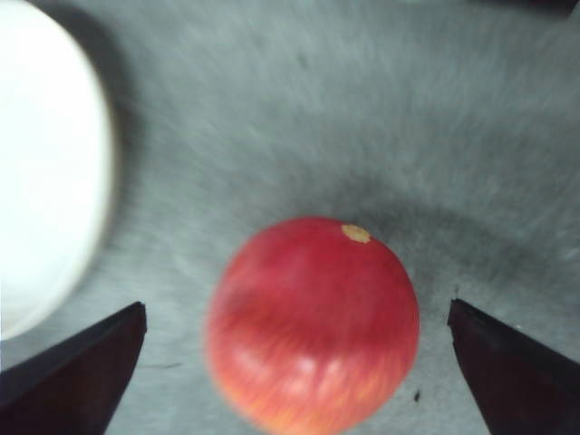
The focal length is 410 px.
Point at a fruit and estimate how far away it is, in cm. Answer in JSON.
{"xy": [313, 321], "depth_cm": 12.0}
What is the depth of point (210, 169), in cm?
21.4
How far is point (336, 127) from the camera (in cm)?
19.3
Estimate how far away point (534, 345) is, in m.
0.094
